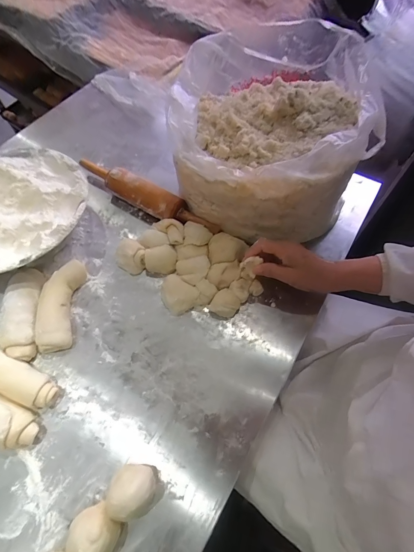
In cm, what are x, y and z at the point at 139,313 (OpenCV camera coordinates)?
(-11.4, 6.2, 49.5)

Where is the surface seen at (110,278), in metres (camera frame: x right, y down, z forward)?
(-0.174, 0.004, 0.531)

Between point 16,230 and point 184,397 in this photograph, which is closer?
point 184,397

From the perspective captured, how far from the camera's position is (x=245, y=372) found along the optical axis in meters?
0.448

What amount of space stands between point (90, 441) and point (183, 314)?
0.221 metres

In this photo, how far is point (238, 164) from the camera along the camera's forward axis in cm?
44.5

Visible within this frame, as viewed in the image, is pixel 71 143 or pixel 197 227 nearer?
pixel 197 227

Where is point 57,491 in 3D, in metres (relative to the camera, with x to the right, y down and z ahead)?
(-0.192, 0.277, 0.378)

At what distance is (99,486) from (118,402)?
10.1cm

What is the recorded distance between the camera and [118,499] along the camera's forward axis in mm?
328

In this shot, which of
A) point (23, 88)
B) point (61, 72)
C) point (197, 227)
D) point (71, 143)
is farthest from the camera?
point (23, 88)

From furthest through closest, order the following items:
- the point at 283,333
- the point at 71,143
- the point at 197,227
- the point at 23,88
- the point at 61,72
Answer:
the point at 23,88, the point at 61,72, the point at 71,143, the point at 197,227, the point at 283,333

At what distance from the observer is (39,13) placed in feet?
3.164

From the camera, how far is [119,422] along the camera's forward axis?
413 mm

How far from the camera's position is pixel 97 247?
1.854 feet

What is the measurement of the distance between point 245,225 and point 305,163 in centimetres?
14.9

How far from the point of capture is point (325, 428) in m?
0.444

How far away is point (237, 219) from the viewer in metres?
0.506

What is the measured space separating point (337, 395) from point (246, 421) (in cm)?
15.6

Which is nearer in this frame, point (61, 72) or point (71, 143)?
point (71, 143)

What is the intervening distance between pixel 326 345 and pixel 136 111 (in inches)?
27.74

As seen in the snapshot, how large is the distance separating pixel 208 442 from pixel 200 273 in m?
0.252

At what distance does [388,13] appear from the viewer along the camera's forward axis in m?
0.738
